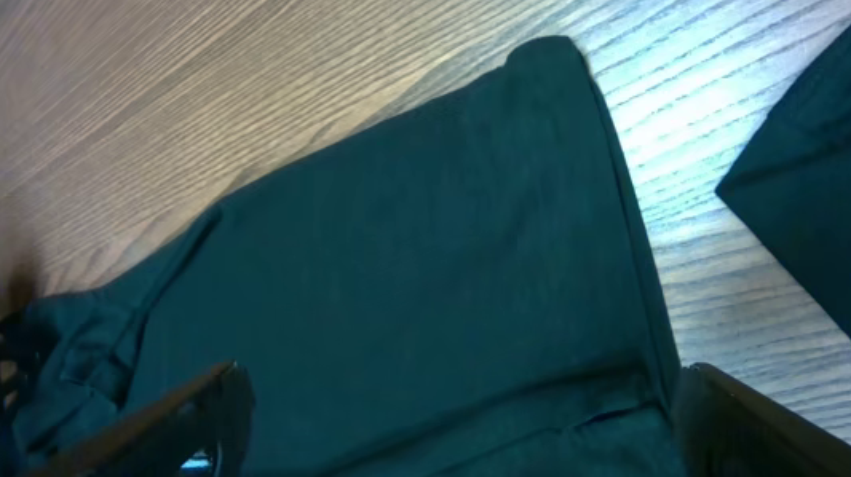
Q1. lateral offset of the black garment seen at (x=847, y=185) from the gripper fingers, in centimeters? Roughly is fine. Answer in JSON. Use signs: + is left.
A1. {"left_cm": -15}

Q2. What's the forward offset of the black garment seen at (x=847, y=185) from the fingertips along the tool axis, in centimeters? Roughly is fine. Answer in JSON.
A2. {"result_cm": 12}

